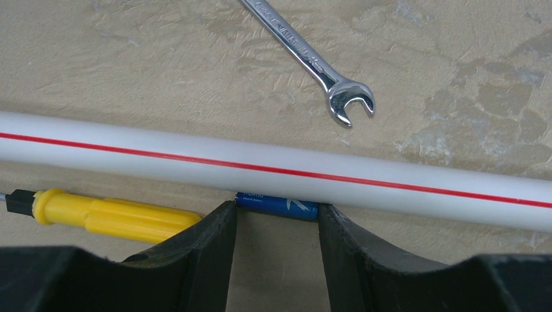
Depth of the wrench at x=313, y=62 from the viewer? -> 15.4 centimetres
Are the camera and the yellow-handled screwdriver at x=111, y=215 more than 20 centimetres apart? Return a boolean. -> false
Tell me the distance from the camera to the spot at pixel x=282, y=279. -> 15.1 centimetres
